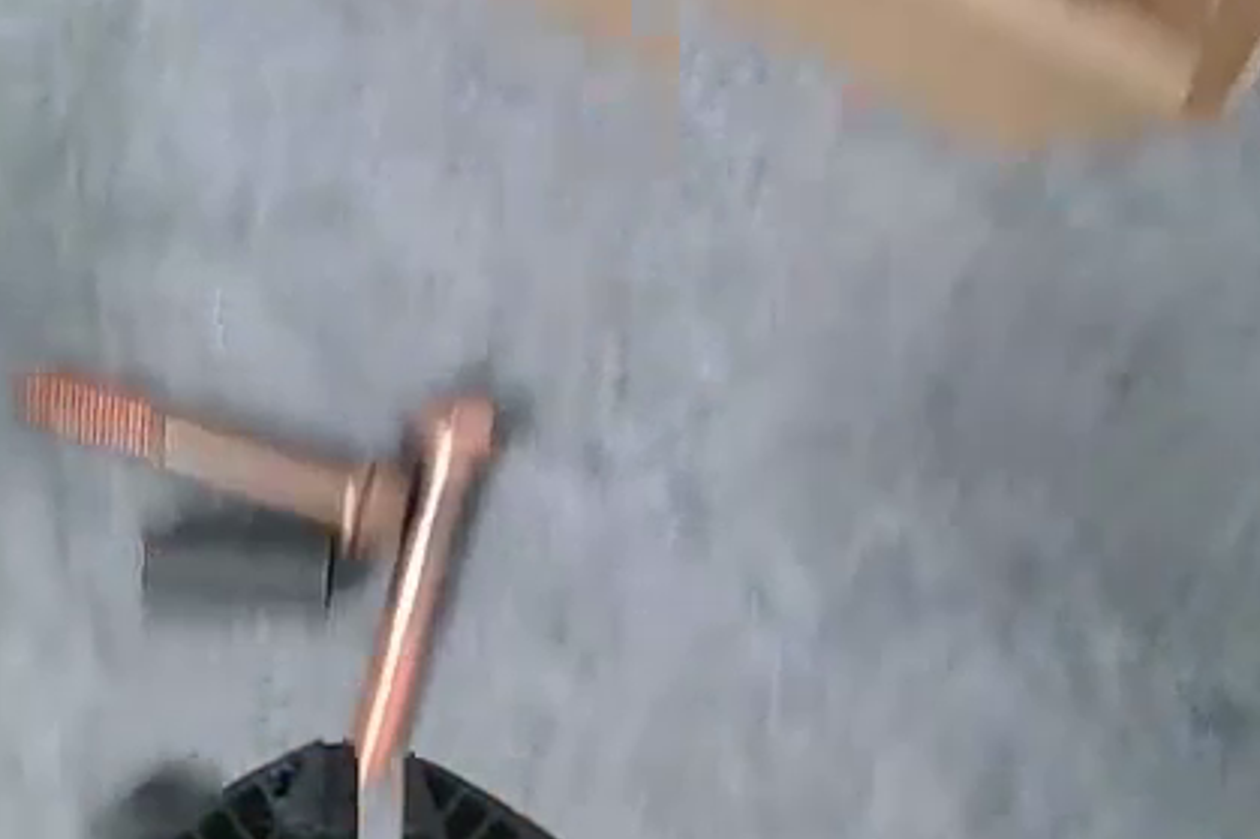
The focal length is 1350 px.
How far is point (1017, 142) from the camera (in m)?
0.239
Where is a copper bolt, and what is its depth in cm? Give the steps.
Pixel: (455, 431)
Edge pixels: (381, 775), (465, 399)
Apparent size = √((465 − 381)² + (775 − 399)²) = 385 px
Real size ≈ 7.3 cm
Depth = focal length × real size / apparent size = 1350 × 7.3 / 385 = 25.6 cm
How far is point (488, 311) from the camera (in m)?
0.257
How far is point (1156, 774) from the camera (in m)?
0.275
